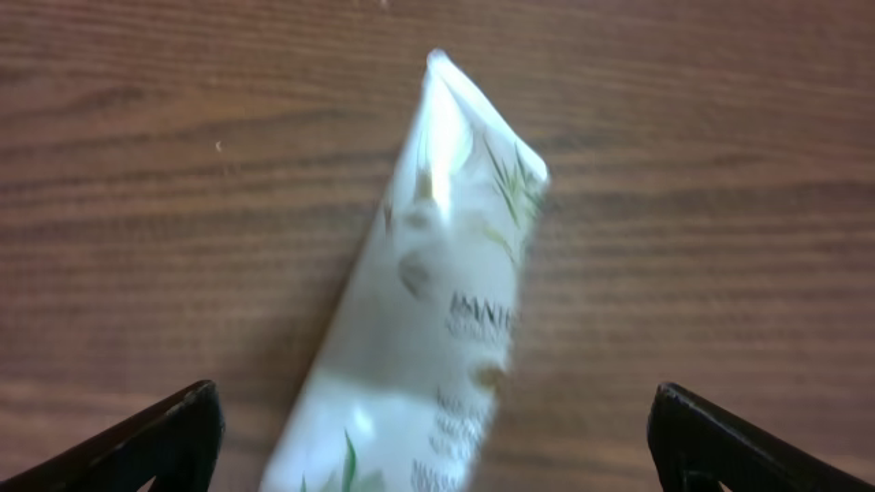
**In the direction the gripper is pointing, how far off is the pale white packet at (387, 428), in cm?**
4.4

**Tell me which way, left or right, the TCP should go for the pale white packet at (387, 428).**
left

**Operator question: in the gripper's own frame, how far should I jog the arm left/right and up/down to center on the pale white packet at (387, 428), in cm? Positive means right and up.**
-1.6, -5.4

